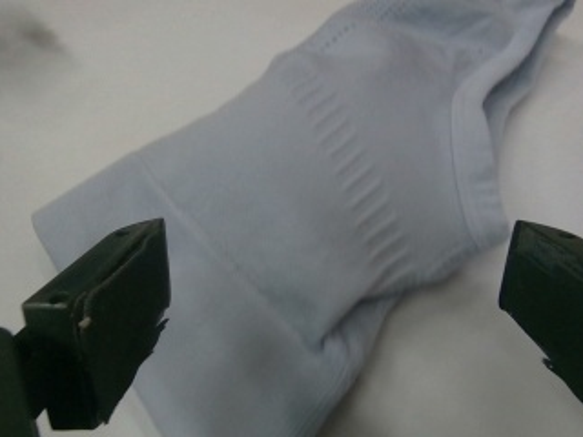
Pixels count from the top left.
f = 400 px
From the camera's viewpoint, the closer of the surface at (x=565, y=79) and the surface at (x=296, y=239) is the surface at (x=296, y=239).
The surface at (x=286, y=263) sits sixteen centimetres from the camera.
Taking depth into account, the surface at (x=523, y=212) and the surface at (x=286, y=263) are twelve centimetres apart.
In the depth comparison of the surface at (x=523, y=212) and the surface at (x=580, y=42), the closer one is the surface at (x=523, y=212).
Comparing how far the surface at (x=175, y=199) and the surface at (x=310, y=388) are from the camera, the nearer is the surface at (x=310, y=388).
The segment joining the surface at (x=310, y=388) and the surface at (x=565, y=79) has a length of twenty-five centimetres.
